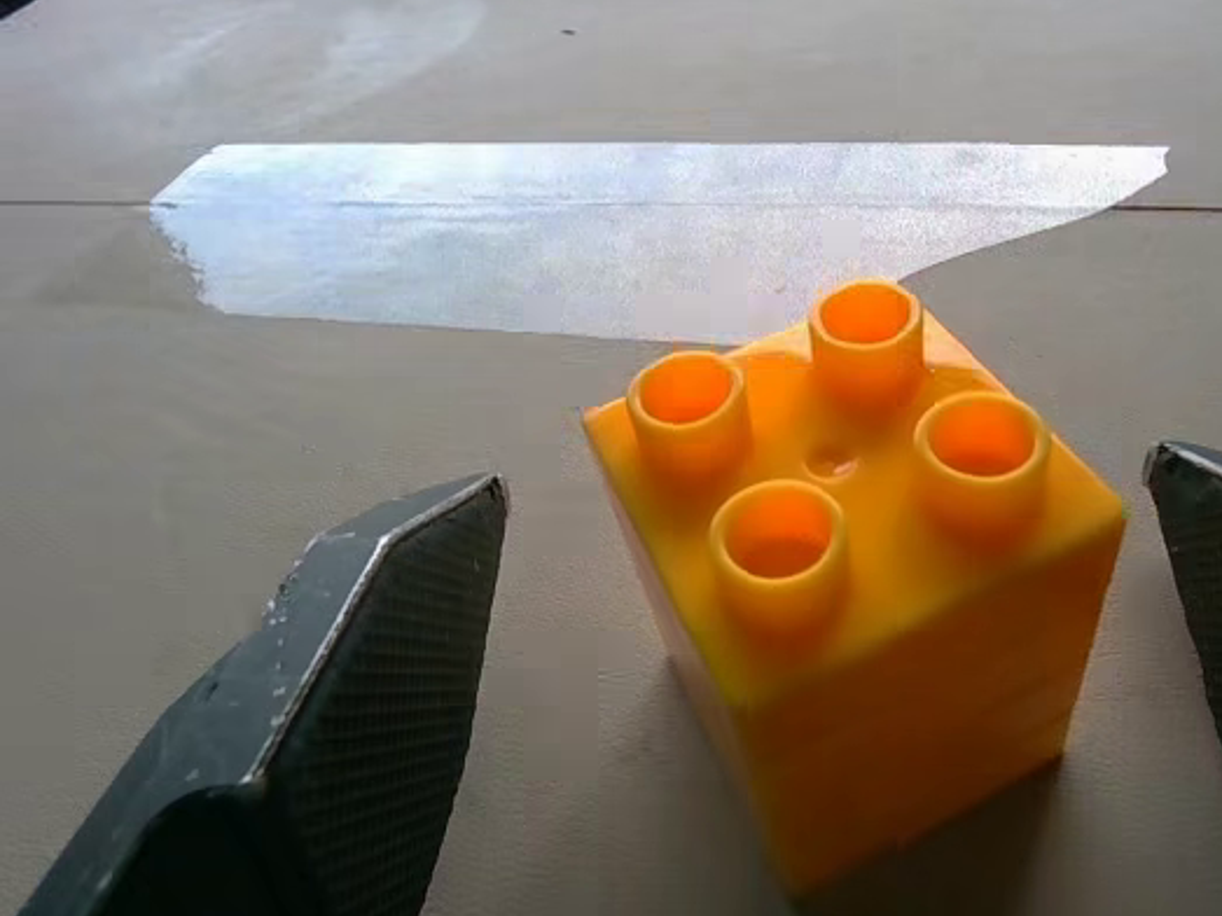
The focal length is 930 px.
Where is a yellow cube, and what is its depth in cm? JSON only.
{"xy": [858, 561], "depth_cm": 7.1}
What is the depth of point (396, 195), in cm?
20.0
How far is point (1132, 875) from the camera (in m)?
0.09
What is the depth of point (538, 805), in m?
0.10
